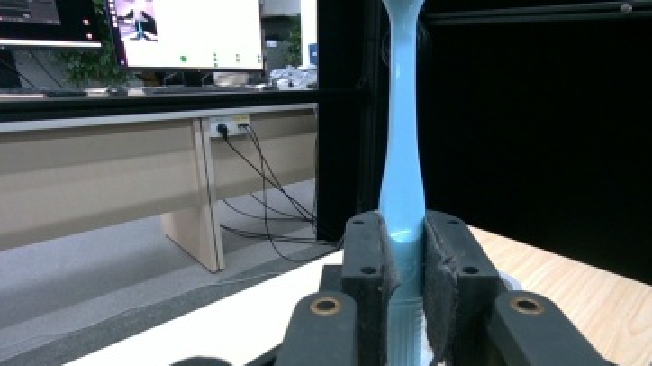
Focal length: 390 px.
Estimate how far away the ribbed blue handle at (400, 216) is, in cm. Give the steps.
Real size ≈ 1.0 cm
Endpoints: (382, 216), (424, 216)
Size in pixels = 424 - 382 = 42 px
Distance = focal length · real size / size in pixels = 390 · 1.0 / 42 = 9.3 cm
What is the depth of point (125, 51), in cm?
148.1
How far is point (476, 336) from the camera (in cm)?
7.6
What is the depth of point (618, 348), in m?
0.383
